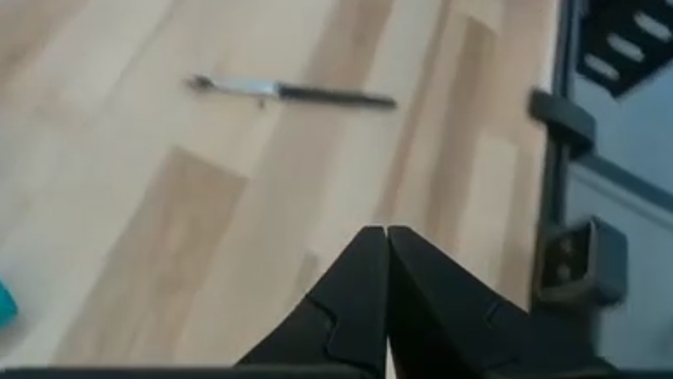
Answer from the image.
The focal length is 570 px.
### Kindly provide the distance between the surface at (171, 55) and the surface at (246, 65). Use inches. Round it.
about 2 in

### Estimate how far the surface at (257, 262) lies from the surface at (361, 343) in the physical scene. Use inches. Round it.
about 10 in

### Which is further into the scene, the surface at (358, 275) or the surface at (171, 55)?
the surface at (171, 55)

### Checking: how far is the surface at (257, 262) from my camera right now? Use inches. Round it.
about 12 in

### ok so the surface at (135, 296) and the surface at (361, 343), which one is further away from the camera in this shot
the surface at (135, 296)

